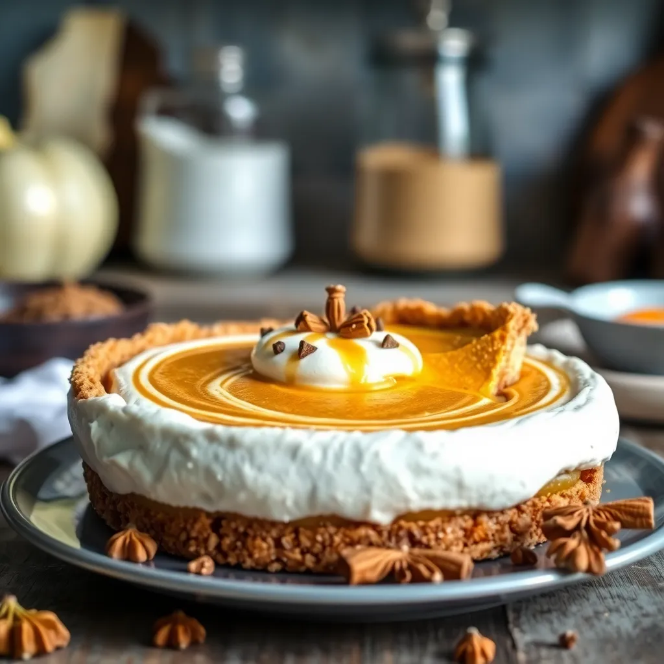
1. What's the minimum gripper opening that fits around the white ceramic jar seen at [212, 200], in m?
The real-world width of the white ceramic jar seen at [212, 200] is close to 0.127 meters.
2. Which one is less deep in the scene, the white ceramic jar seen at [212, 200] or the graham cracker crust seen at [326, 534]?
The nearer to the camera, of the white ceramic jar seen at [212, 200] and the graham cracker crust seen at [326, 534], is the graham cracker crust.
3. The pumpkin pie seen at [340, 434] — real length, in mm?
The longest side of the pumpkin pie seen at [340, 434] is approximately 222 millimeters.
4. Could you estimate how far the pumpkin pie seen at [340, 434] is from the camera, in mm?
Looking through the camera, the pumpkin pie seen at [340, 434] is about 639 millimeters away.
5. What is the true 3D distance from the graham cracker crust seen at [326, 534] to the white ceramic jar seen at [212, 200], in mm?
The actual distance between the graham cracker crust seen at [326, 534] and the white ceramic jar seen at [212, 200] is close to 717 millimeters.
